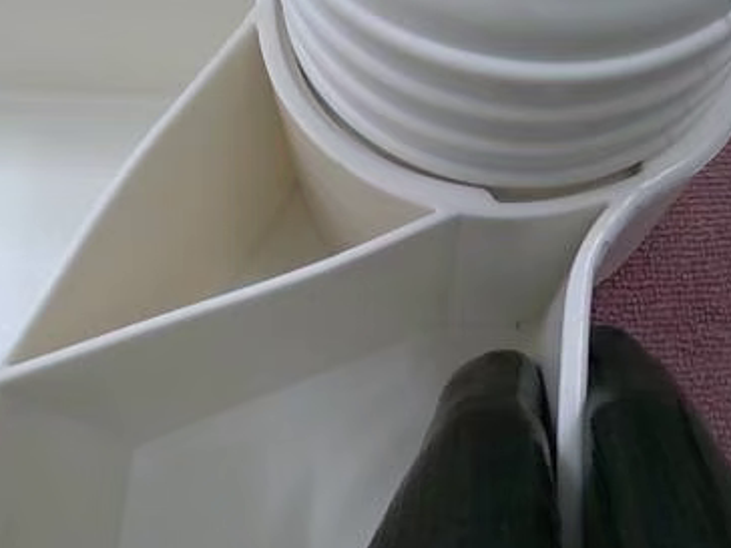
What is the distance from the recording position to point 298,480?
0.13 meters

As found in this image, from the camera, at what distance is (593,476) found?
68 mm

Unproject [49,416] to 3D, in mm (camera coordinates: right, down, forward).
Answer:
(-43, 20, 118)

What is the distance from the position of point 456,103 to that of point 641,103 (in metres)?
0.02

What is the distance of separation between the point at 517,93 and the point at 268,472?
0.08 metres

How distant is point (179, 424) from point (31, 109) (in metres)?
0.08

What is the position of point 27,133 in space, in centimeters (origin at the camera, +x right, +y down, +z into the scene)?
(-6.4, -2.7, 16.9)

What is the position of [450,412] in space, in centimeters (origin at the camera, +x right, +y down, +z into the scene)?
(0.8, 1.3, 7.6)

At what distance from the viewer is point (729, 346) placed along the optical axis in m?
0.13

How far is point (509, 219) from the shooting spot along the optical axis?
0.09m

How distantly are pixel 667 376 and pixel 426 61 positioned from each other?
0.04 m

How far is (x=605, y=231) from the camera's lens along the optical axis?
82 millimetres

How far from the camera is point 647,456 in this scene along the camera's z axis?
0.216 ft

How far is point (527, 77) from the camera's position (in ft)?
0.24

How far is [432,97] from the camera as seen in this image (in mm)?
80

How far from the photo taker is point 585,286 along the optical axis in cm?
8.0

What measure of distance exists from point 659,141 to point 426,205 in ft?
0.09

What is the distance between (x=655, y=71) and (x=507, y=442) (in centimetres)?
3.5
